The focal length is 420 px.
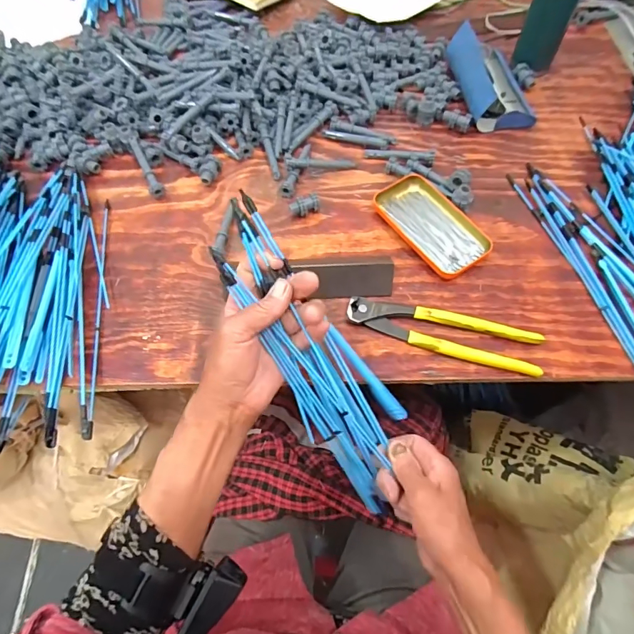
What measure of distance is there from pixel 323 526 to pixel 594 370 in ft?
2.75

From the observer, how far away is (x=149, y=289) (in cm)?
49.8

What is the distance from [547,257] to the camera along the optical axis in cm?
49.8

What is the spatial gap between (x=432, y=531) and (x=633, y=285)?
0.36 meters

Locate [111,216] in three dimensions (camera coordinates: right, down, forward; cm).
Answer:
(-27.1, -13.2, 55.0)

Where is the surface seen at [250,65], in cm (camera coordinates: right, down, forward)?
(-10.0, -38.1, 63.2)

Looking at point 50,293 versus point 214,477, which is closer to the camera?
point 214,477

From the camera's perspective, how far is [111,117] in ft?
1.97

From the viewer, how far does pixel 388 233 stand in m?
0.52

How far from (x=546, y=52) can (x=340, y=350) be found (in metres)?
0.59

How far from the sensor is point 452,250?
0.50 m

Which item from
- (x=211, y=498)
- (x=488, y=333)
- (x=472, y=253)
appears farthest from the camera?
(x=472, y=253)

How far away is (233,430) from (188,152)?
1.340 feet

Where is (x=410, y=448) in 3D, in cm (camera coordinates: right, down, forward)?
(9.2, 12.9, 41.1)

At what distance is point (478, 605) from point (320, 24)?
82.9cm

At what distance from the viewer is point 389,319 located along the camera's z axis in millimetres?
462

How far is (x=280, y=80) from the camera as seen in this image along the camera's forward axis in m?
0.62

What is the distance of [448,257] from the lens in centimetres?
49.3

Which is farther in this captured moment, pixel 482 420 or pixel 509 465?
pixel 482 420

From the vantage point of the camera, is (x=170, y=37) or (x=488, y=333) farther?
(x=170, y=37)

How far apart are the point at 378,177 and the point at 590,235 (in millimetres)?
271

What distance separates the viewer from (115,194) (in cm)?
57.4

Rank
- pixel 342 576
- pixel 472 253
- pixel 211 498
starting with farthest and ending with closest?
1. pixel 342 576
2. pixel 472 253
3. pixel 211 498
